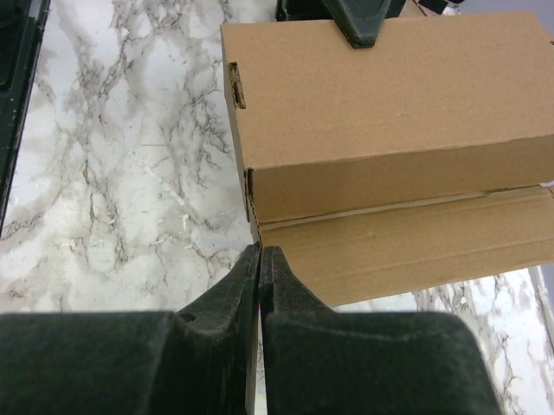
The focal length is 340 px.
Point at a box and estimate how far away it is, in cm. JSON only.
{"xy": [393, 159], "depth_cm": 14.8}
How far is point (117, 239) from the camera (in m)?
0.36
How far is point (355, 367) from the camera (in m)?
0.03
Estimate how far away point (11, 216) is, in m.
0.34
